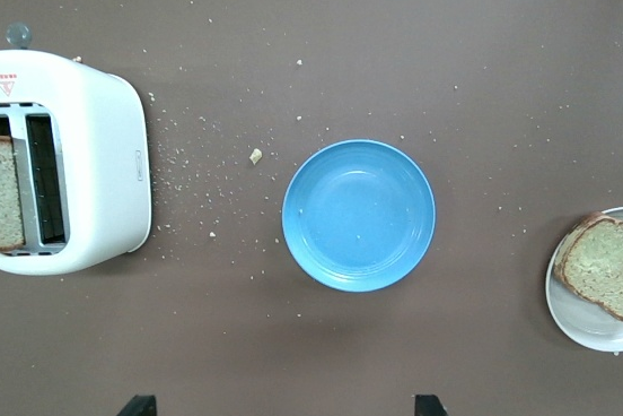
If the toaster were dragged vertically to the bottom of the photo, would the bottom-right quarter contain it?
No.
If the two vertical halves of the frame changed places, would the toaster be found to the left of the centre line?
No.
